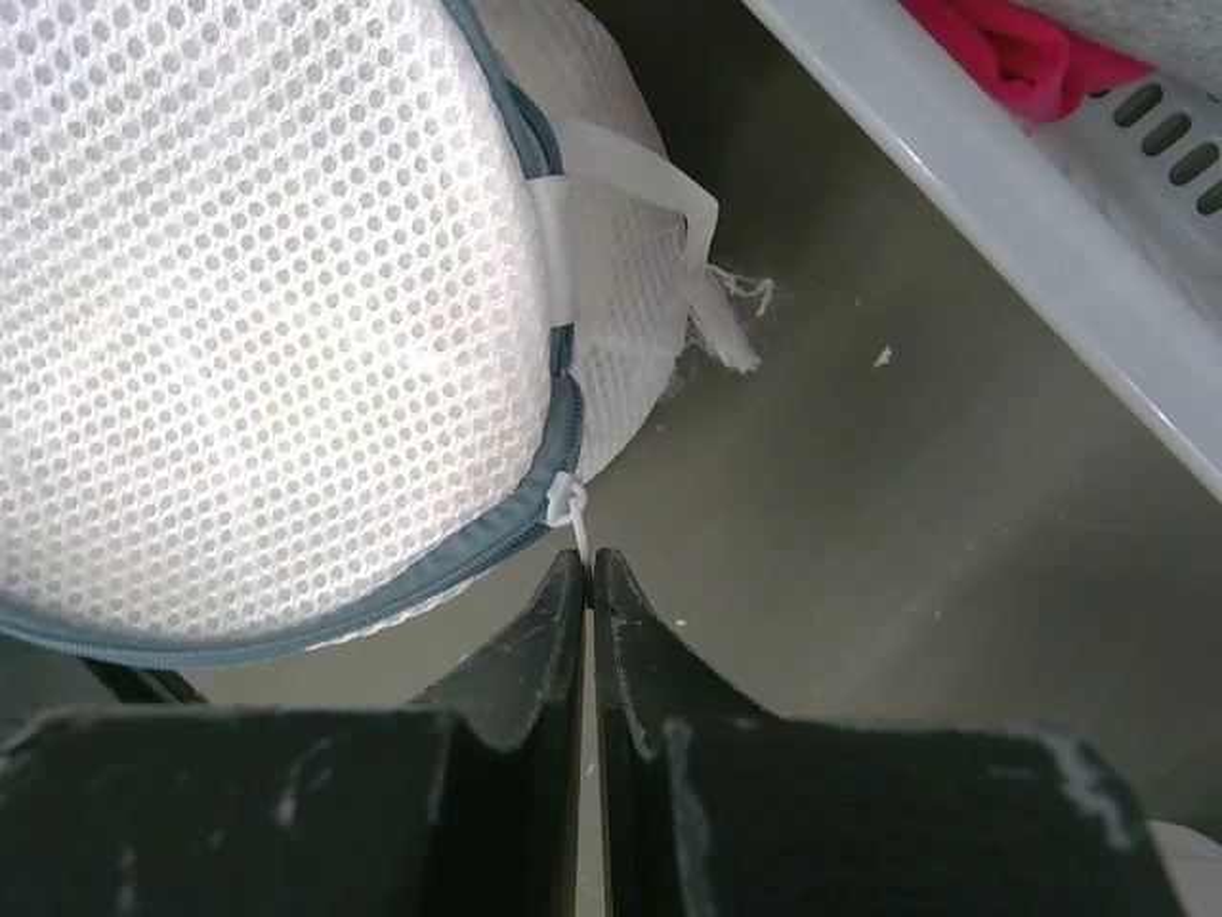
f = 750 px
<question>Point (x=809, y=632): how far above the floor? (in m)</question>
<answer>0.000</answer>
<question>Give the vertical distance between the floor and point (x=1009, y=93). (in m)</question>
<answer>0.069</answer>
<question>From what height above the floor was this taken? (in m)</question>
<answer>0.226</answer>
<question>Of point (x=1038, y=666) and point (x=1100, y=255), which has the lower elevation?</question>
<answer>point (x=1038, y=666)</answer>
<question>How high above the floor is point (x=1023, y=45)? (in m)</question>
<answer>0.066</answer>
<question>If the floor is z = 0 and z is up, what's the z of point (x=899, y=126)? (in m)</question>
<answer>0.104</answer>
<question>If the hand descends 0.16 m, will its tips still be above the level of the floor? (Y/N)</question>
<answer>N</answer>
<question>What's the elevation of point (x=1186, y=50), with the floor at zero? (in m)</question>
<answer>0.057</answer>
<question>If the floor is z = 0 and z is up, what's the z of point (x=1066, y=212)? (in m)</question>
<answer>0.105</answer>
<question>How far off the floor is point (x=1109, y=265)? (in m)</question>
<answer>0.104</answer>
